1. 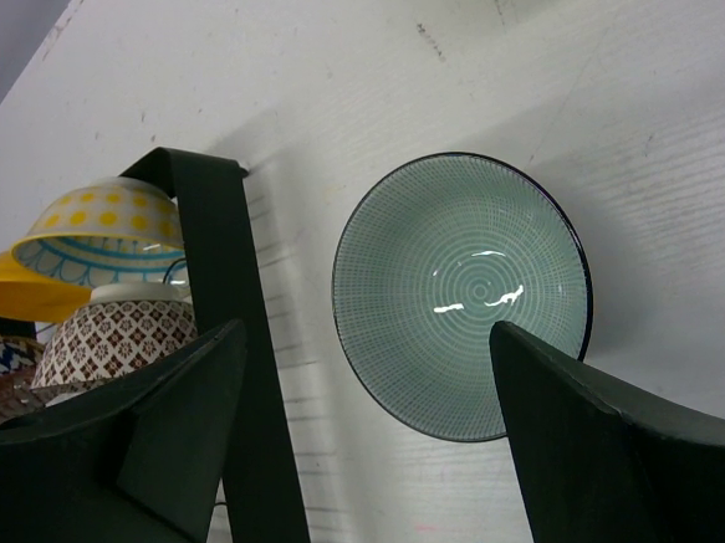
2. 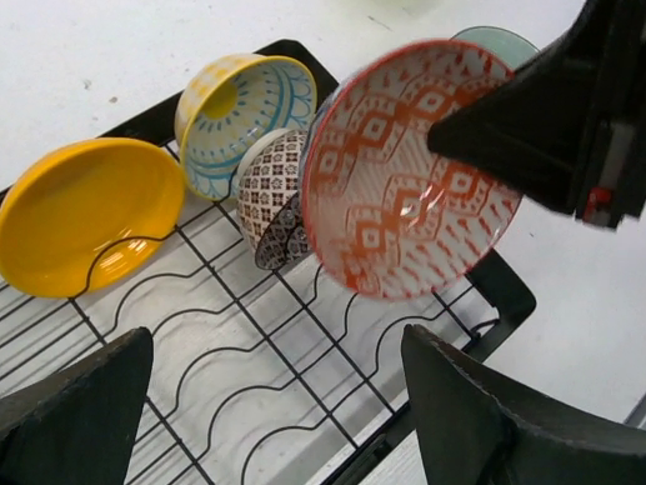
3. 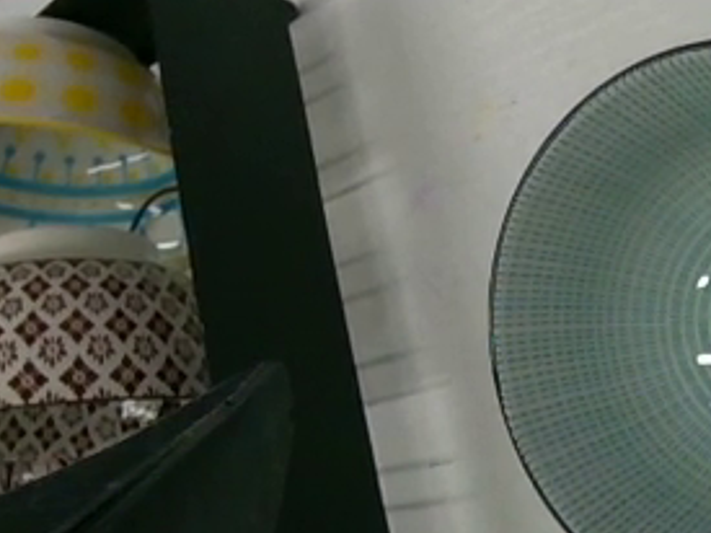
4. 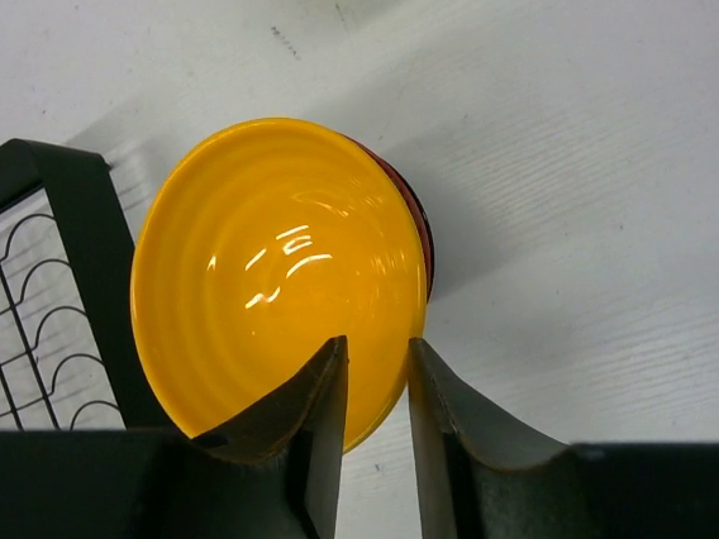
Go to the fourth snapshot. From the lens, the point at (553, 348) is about 25.6 centimetres away.
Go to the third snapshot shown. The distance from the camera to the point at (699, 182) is 21.9 centimetres.
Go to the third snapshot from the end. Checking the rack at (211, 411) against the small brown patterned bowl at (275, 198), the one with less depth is the small brown patterned bowl.
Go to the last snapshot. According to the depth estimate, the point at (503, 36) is 25.8 centimetres from the camera.
